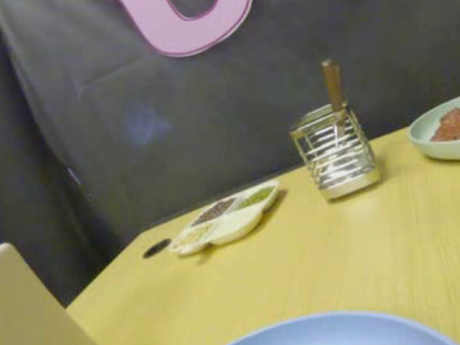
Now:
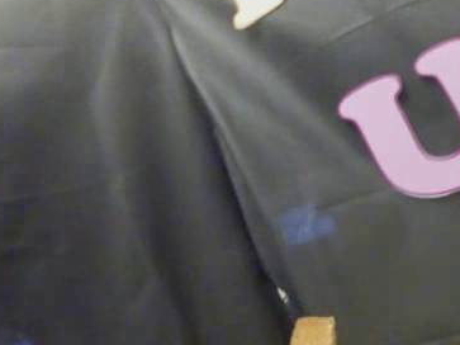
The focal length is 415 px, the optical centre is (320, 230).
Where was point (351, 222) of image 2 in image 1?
[118, 89]
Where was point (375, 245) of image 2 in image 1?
[139, 111]
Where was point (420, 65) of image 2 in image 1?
out of view
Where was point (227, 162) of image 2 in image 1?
[13, 60]
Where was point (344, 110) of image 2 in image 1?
out of view
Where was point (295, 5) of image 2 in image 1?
out of view
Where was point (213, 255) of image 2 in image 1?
out of view
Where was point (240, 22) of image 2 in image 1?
out of view
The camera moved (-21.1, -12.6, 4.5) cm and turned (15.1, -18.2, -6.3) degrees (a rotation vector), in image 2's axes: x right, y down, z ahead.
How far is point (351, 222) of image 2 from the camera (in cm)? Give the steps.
Match in image 1: (118, 89)
Lens distortion: too large to triangulate
Estimated depth ≈ 91.2 cm
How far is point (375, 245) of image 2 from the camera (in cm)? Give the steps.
Match in image 1: (139, 111)
Lens distortion: too large to triangulate
Estimated depth ≈ 89.8 cm
